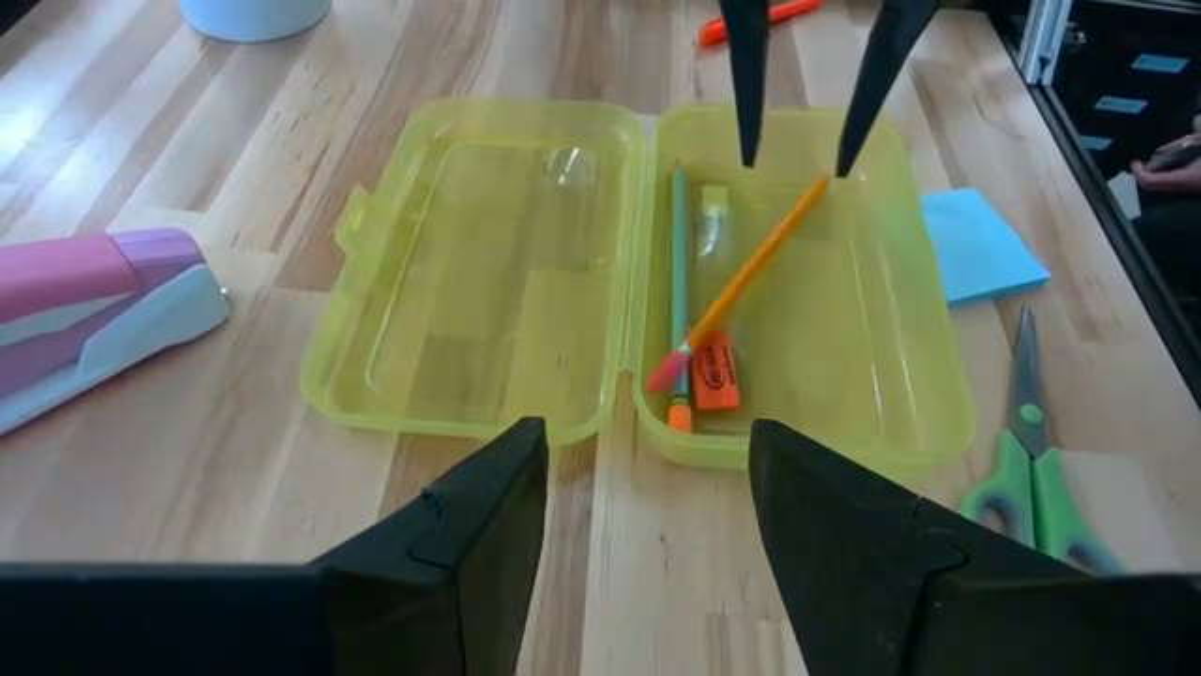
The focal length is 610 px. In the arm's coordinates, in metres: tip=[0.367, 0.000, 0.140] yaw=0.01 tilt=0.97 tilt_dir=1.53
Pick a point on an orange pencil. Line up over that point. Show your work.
Orange pencil: at (665, 376)
Where the gripper would land: (601, 620)
Gap right in the picture ≈ 0.028 m
Gap up in the picture ≈ 0.104 m
Picture right, in the arm's axes = (cos(yaw), sin(yaw)) = (cos(0.01), sin(0.01)) = (1.000, 0.010)
Picture up, in the arm's axes = (-sin(yaw), cos(yaw)) = (-0.010, 1.000)
Move = gap right × picture right + gap up × picture up = 0.028 × (1.000, 0.010) + 0.104 × (-0.010, 1.000) = (0.027, 0.104) m
Target = tip + move = (0.367, 0.000) + (0.027, 0.104) = (0.394, 0.104) m
Distance to move = √(0.027² + 0.104²) = 0.107 m
Already lined up (within 0.02 m)? 0.107 ≥ 0.02, so no
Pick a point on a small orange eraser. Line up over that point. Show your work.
Small orange eraser: at (715, 378)
Where the gripper would land: (601, 620)
Gap right in the picture ≈ 0.053 m
Gap up in the picture ≈ 0.105 m
Picture right, in the arm's axes = (cos(yaw), sin(yaw)) = (cos(0.01), sin(0.01)) = (1.000, 0.010)
Picture up, in the arm's axes = (-sin(yaw), cos(yaw)) = (-0.010, 1.000)
Move = gap right × picture right + gap up × picture up = 0.053 × (1.000, 0.010) + 0.105 × (-0.010, 1.000) = (0.052, 0.106) m
Target = tip + move = (0.367, 0.000) + (0.052, 0.106) = (0.419, 0.106) m
Distance to move = √(0.052² + 0.106²) = 0.118 m
Already lined up (within 0.02 m)? 0.118 ≥ 0.02, so no
